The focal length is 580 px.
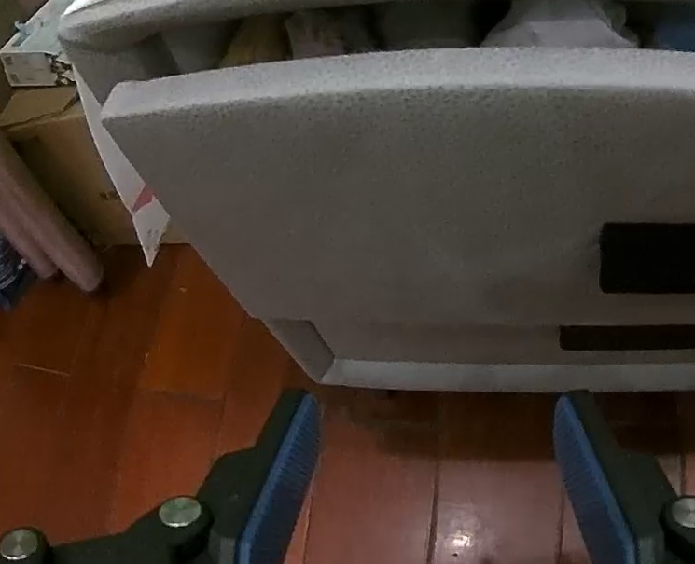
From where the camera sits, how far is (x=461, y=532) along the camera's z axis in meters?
0.497

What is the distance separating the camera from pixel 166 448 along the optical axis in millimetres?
608

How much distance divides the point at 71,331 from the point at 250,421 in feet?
1.014

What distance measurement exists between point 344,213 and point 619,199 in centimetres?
9.1

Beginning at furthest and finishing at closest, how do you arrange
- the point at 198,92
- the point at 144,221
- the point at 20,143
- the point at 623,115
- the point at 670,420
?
the point at 20,143 > the point at 670,420 > the point at 144,221 > the point at 198,92 > the point at 623,115

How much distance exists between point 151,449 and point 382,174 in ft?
1.790

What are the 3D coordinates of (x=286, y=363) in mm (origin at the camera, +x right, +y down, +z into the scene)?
(-68, 89, 628)

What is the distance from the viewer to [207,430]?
0.609 metres

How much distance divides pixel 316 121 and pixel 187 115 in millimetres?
43

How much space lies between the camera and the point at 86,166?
2.008ft

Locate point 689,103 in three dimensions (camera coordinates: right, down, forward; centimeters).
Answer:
(9.0, -4.7, 12.7)

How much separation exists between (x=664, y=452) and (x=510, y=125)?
470 mm

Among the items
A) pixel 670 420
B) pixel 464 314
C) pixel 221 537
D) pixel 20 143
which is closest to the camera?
pixel 221 537

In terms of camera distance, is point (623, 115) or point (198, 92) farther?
point (198, 92)

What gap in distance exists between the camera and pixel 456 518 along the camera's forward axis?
0.504 m

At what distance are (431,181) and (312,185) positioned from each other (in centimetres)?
4.0

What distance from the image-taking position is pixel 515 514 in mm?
492

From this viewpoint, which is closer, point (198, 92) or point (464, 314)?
point (198, 92)

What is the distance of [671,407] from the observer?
497 mm

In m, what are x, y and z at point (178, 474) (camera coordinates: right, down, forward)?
(-0.190, 0.212, 0.589)

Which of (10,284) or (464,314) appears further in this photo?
(10,284)

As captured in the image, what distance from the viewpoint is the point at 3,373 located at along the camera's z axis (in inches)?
28.31

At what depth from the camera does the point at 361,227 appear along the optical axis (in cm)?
20.1
